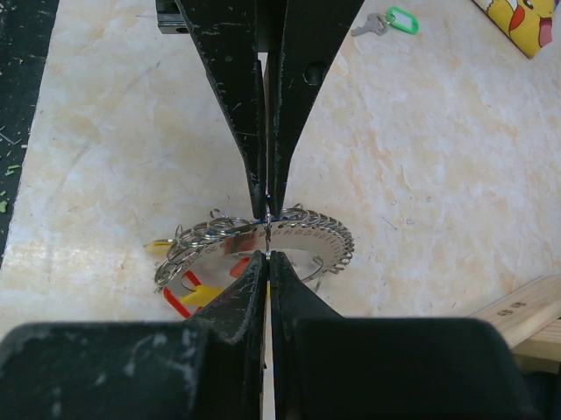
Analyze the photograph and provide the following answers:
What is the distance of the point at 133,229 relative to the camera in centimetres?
22.8

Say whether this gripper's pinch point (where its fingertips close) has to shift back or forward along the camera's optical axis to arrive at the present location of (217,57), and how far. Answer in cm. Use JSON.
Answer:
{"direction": "back", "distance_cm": 4.8}

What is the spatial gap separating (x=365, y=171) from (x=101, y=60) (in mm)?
231

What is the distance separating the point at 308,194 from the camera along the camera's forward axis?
288mm

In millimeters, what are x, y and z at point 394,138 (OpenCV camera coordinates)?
(113, -74, 342)

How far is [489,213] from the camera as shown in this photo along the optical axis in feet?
1.239

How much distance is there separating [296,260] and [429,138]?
0.208 m

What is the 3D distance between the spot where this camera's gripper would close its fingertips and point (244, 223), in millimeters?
23

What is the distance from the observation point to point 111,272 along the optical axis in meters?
0.217

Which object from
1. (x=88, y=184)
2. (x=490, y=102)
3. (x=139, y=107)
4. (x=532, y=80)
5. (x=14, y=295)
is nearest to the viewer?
(x=14, y=295)

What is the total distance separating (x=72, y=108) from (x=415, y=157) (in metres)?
0.302

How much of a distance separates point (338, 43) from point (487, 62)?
1.470 feet

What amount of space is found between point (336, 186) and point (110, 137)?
0.181 meters

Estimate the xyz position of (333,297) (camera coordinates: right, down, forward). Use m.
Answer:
(0.043, 0.069, 0.277)

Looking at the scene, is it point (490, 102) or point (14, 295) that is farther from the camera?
point (490, 102)

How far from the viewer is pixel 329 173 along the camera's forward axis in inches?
11.86

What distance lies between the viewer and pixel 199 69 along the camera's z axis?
0.893 feet

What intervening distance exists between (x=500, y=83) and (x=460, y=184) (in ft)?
0.594

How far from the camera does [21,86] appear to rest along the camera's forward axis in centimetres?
23.2

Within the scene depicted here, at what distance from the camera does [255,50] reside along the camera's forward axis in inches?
3.91

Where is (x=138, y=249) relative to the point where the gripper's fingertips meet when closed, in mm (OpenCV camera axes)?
(-90, 4, 78)

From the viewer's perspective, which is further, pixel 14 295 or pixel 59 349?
pixel 14 295

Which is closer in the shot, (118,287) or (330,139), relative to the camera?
(118,287)

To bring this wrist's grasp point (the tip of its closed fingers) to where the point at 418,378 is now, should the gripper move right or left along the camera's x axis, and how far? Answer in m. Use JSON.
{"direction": "right", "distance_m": 0.016}

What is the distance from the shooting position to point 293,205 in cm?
28.0

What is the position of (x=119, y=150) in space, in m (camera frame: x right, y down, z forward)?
(-0.111, -0.043, 0.235)

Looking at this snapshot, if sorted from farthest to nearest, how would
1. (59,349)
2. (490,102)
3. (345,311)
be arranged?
(490,102)
(345,311)
(59,349)
